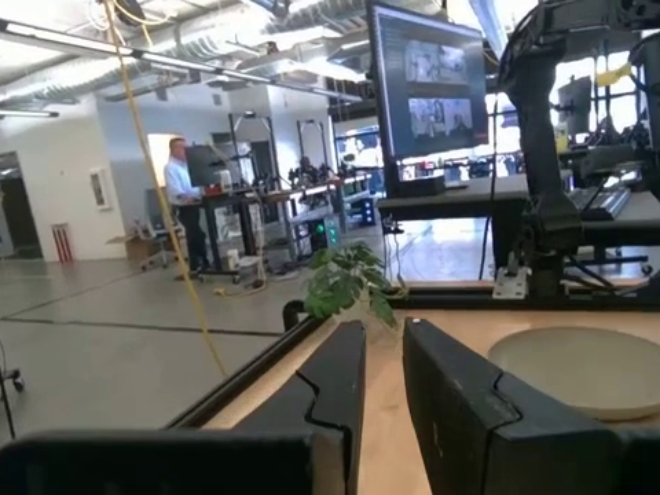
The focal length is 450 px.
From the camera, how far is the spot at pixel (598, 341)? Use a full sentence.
The camera is separated from the spot at pixel (598, 341) by 0.54 meters.

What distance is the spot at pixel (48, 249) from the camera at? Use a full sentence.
The spot at pixel (48, 249) has a depth from the camera of 5.83 meters.

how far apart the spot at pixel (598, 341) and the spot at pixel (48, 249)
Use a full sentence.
A straight line from the spot at pixel (598, 341) to the spot at pixel (48, 249) would be 6.64 meters long.

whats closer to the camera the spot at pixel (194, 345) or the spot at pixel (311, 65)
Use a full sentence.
Comparing the spot at pixel (194, 345) with the spot at pixel (311, 65), the nearer to the camera is the spot at pixel (194, 345).

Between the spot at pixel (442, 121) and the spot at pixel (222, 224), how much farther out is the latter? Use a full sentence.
Seen from the camera, the spot at pixel (222, 224) lies further off than the spot at pixel (442, 121) by about 3.48 meters.

